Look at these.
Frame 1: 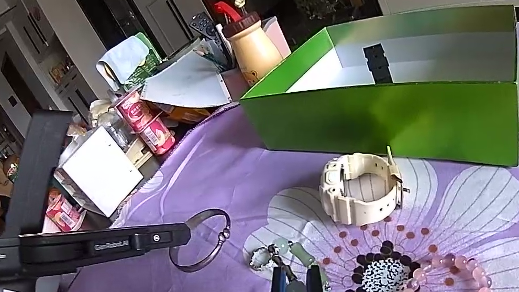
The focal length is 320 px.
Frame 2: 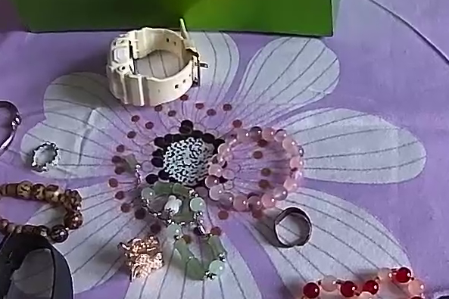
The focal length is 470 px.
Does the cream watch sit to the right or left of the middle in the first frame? Right
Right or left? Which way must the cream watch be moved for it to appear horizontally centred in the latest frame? Right
